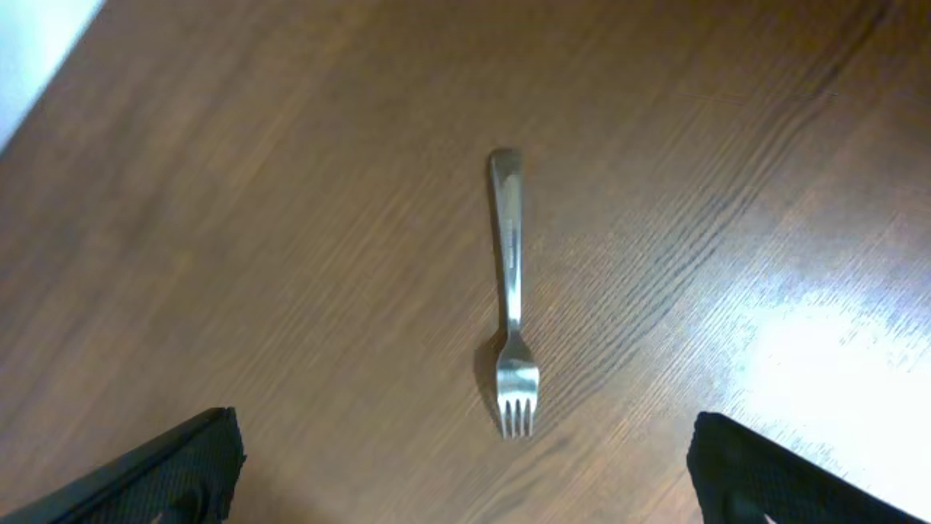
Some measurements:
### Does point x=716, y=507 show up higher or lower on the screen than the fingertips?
In the image, point x=716, y=507 appears lower than the fingertips.

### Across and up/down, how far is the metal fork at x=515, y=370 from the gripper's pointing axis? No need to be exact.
It's 1 inch right and 5 inches down.

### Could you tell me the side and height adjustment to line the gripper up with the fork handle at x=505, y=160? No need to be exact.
1 inch right, 0 inches up.

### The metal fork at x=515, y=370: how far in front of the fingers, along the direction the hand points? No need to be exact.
About 7 inches.

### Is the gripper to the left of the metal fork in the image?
Yes.

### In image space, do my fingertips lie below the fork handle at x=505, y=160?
Yes.

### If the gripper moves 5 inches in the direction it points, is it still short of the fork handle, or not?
Yes.

